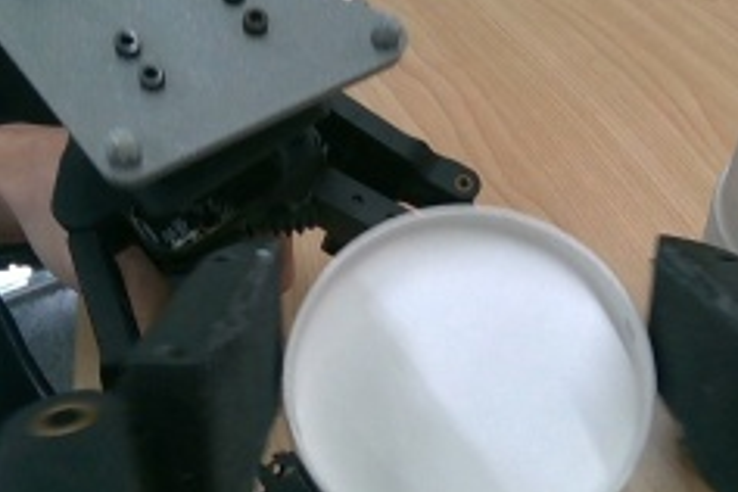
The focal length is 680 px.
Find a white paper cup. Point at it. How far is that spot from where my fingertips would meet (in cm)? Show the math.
Where the fingertips would meet: pixel (460, 284), depth: about 11.2 cm
White paper cup: pixel (468, 369), depth: about 8.9 cm
Ahead = object depth - fingertip depth = 8.9 - 11.2 = -2.3 cm
Right of the fingertips: about -0.1 cm
Down from the fingertips: about 1.0 cm
Total distance = sqrt(ahead^2 + right^2 + down^2) = sqrt((-2.3)^2 + (-0.1)^2 + 1.0^2) = 2.5 cm
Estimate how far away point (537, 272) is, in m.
0.096
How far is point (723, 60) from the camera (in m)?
0.368
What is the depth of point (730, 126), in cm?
33.1
